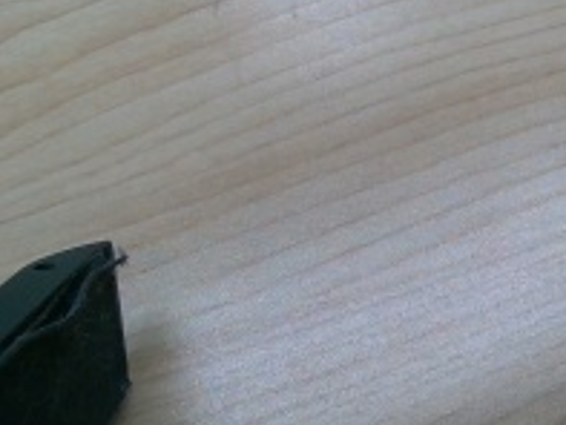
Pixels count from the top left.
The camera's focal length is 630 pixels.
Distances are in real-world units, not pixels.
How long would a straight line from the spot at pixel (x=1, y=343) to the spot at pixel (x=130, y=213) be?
Around 0.052 m.
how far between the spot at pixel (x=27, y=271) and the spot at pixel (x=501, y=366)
Around 0.073 m.
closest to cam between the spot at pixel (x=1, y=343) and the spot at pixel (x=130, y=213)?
The spot at pixel (x=1, y=343).
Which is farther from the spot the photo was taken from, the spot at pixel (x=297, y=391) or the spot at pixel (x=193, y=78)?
The spot at pixel (x=193, y=78).
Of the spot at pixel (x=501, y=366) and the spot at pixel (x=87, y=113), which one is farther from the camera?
The spot at pixel (x=87, y=113).
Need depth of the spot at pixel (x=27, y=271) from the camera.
Around 0.084 m.
